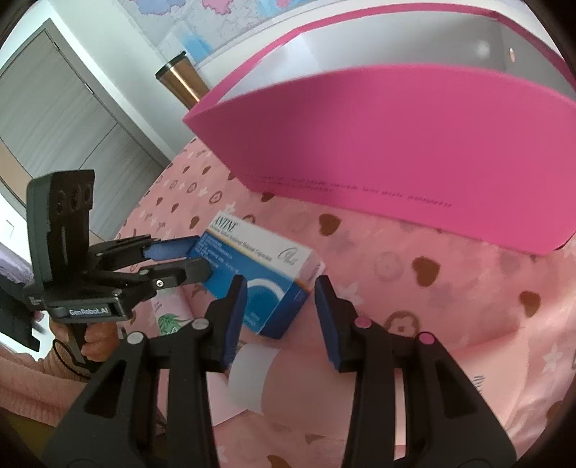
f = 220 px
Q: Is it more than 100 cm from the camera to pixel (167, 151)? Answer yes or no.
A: yes
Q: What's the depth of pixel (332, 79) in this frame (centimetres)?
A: 7.2 cm
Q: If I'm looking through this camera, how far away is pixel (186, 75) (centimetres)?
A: 36.2 cm
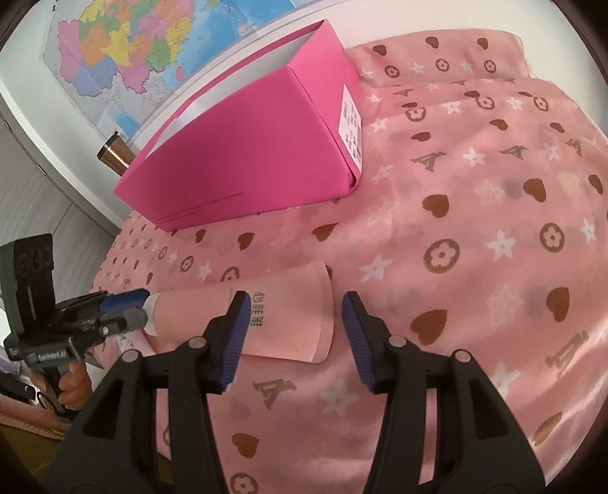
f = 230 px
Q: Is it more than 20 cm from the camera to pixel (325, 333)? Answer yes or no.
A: no
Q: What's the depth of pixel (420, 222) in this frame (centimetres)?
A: 12.7 cm
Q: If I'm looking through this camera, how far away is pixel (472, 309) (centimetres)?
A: 8.4 cm
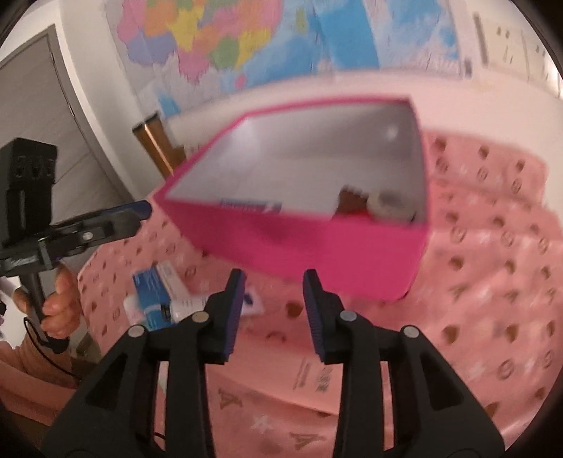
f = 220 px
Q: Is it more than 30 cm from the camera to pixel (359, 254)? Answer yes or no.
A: no
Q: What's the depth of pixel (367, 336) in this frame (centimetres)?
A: 6.4 cm
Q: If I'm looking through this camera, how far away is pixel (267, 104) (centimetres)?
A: 39.0 cm
